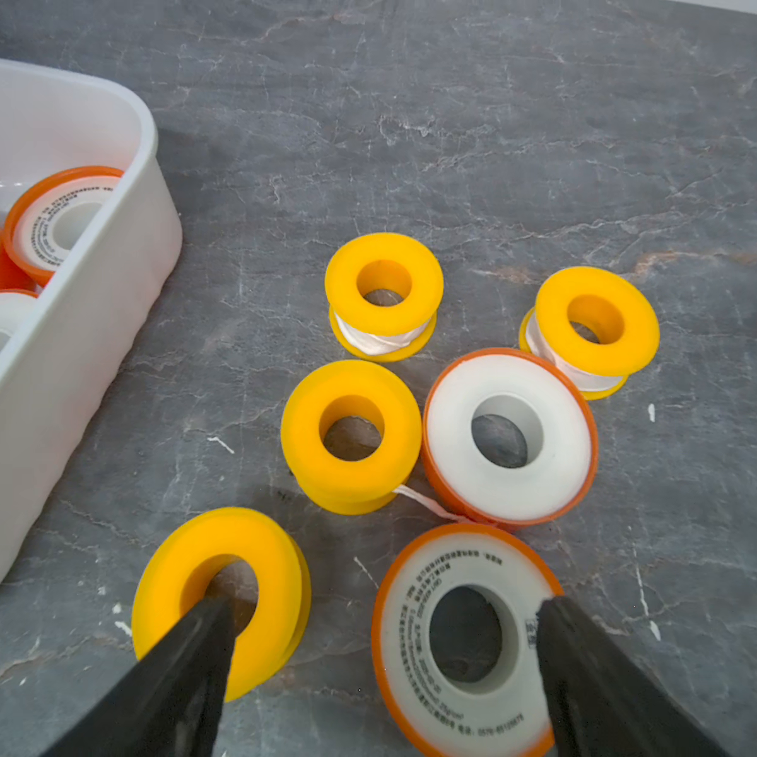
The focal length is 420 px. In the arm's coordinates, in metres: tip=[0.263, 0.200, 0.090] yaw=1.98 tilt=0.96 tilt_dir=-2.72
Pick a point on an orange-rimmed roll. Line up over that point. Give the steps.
Orange-rimmed roll: at (499, 382)
Going straight down, the gripper lands at: (389, 620)
Gap right in the picture ~ 0.049 m
Gap up in the picture ~ 0.087 m
Picture right, in the arm's axes = (cos(yaw), sin(yaw)) = (cos(1.98), sin(1.98)) = (-0.398, 0.917)
Picture up, in the arm's axes = (-sin(yaw), cos(yaw)) = (-0.917, -0.398)
Move = gap right * picture right + gap up * picture up = 0.049 * (-0.398, 0.917) + 0.087 * (-0.917, -0.398) = (-0.099, 0.010) m
Target = tip + move = (0.263, 0.200) + (-0.099, 0.010) = (0.164, 0.210) m
Length of the move = sqrt((-0.099)**2 + 0.010**2) = 0.100 m
Lined up to begin with (within 0.02 m)? 0.100 >= 0.02, so no
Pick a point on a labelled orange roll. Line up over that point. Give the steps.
Labelled orange roll: at (53, 211)
Going straight down, the gripper lands at: (389, 620)
Gap right in the picture ~ -0.174 m
Gap up in the picture ~ 0.171 m
Picture right, in the arm's axes = (cos(yaw), sin(yaw)) = (cos(1.98), sin(1.98)) = (-0.398, 0.917)
Picture up, in the arm's axes = (-sin(yaw), cos(yaw)) = (-0.917, -0.398)
Move = gap right * picture right + gap up * picture up = -0.174 * (-0.398, 0.917) + 0.171 * (-0.917, -0.398) = (-0.088, -0.228) m
Target = tip + move = (0.263, 0.200) + (-0.088, -0.228) = (0.175, -0.028) m
Length of the move = sqrt((-0.088)**2 + (-0.228)**2) = 0.244 m
Lined up to begin with (within 0.02 m)? 0.244 >= 0.02, so no
